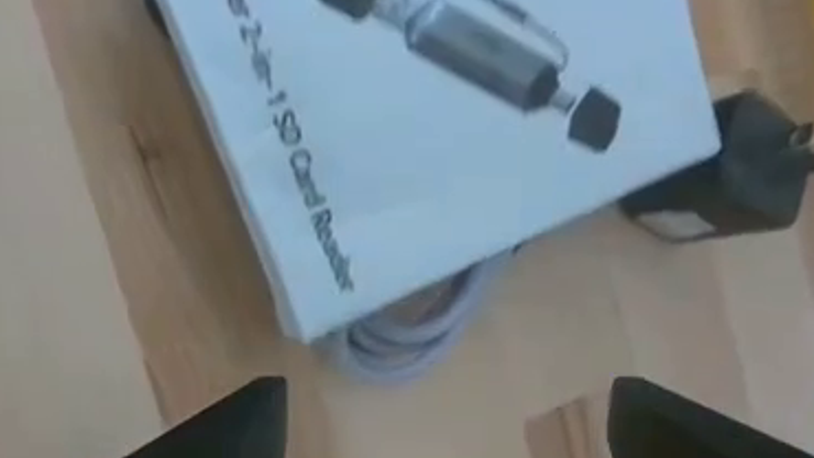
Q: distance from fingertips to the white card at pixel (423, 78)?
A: Right now, the white card at pixel (423, 78) is 73 millimetres from the gripper tips.
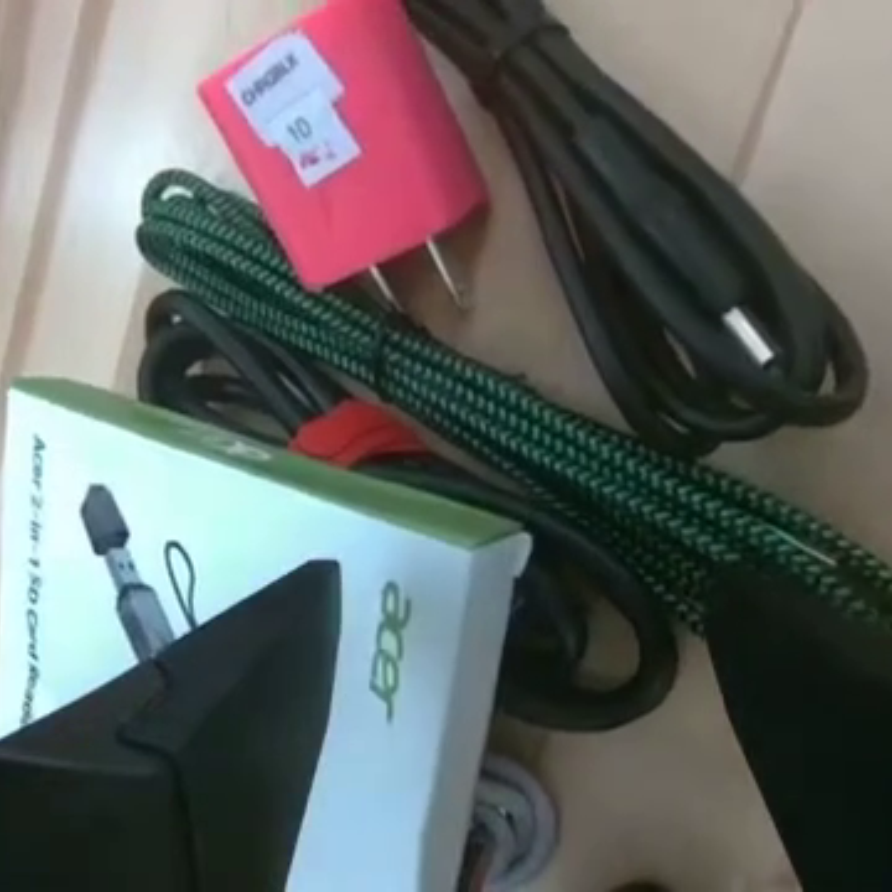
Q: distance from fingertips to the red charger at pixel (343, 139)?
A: Right now, the red charger at pixel (343, 139) is 76 millimetres from the gripper tips.
